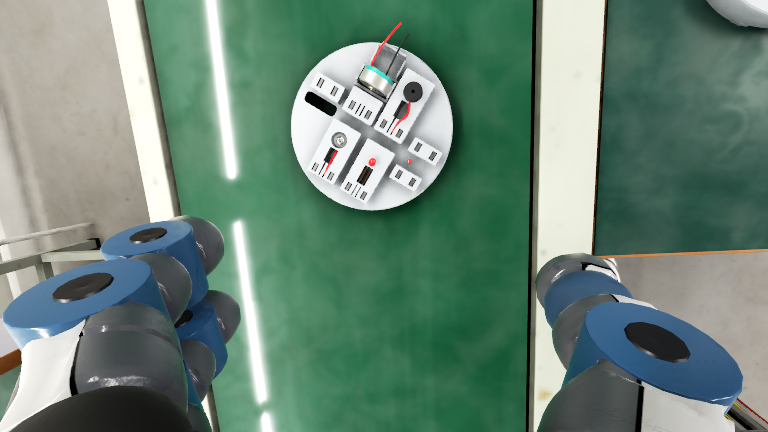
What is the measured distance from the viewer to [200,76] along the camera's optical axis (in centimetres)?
26.4

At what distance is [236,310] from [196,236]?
0.035m

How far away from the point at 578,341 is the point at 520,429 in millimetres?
304

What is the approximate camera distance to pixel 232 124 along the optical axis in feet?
0.884

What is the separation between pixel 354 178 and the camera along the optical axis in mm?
245

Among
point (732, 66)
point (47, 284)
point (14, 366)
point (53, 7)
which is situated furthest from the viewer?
point (53, 7)

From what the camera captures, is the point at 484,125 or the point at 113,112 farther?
the point at 113,112

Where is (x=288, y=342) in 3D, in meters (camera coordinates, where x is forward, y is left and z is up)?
(0.303, 0.093, -0.123)

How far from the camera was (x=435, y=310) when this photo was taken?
0.288 meters

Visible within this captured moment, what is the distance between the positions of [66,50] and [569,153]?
4.829 ft

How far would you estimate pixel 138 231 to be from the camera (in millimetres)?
90

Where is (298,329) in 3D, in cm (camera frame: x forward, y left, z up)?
(30.0, 8.2, -10.9)

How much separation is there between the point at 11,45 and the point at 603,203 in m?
1.670

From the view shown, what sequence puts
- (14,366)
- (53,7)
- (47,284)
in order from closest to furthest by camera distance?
1. (47,284)
2. (14,366)
3. (53,7)

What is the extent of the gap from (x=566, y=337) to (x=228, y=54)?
0.300 m

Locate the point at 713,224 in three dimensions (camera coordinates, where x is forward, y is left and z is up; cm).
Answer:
(26.0, -27.4, -0.7)

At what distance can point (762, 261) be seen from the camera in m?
0.993

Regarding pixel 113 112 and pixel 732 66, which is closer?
pixel 732 66

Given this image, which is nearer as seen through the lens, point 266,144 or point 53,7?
point 266,144

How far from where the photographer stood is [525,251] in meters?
0.274

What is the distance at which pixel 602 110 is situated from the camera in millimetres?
250

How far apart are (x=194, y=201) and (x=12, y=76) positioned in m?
1.365

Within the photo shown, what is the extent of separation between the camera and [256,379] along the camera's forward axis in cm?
31.3
